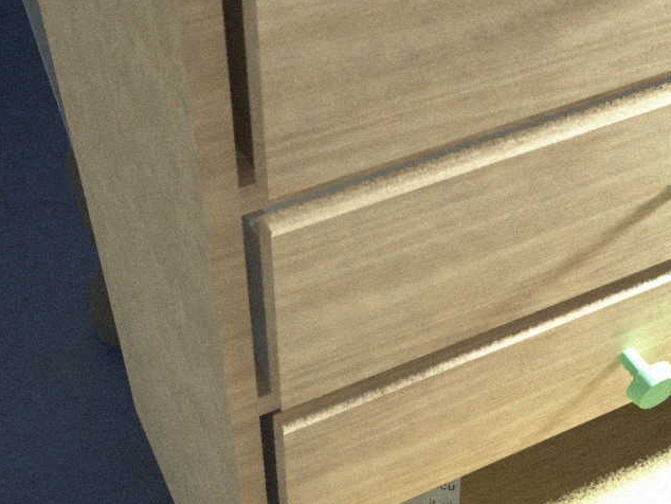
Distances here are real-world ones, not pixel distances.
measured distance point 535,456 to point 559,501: 1.4 inches.
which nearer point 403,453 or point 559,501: Point 403,453.
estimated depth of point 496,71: 14.2 inches.
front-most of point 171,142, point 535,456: Point 171,142.
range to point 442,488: 27.4 inches.
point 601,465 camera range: 28.0 inches.
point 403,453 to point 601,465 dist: 9.8 inches.
